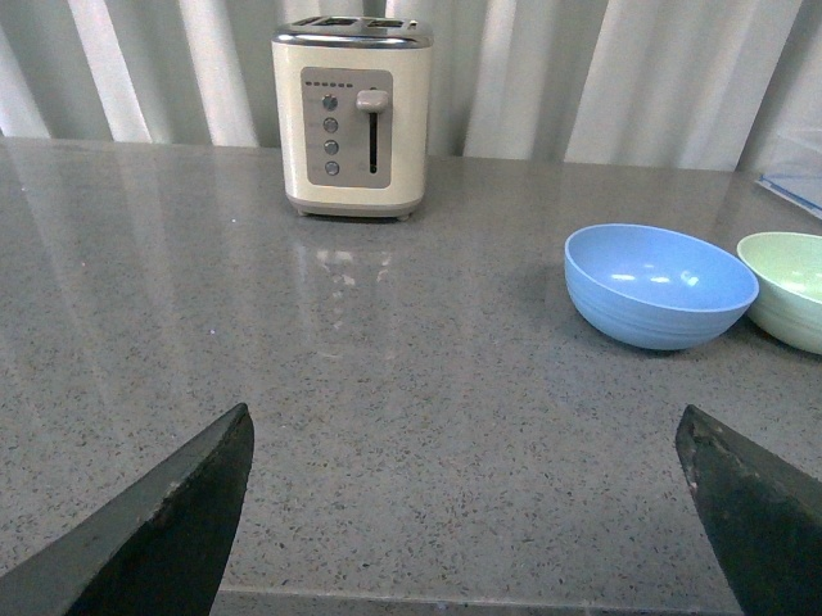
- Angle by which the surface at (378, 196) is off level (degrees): 90
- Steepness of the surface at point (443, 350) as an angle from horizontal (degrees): 0
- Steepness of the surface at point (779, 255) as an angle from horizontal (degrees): 66
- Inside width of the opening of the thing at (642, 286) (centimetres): 12.8
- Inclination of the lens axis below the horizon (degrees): 32
